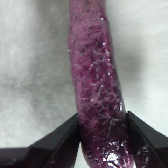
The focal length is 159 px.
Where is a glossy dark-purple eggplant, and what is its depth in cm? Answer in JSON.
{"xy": [98, 95], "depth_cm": 10.5}
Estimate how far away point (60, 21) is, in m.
0.169
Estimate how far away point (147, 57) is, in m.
0.182
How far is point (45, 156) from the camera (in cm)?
6.7
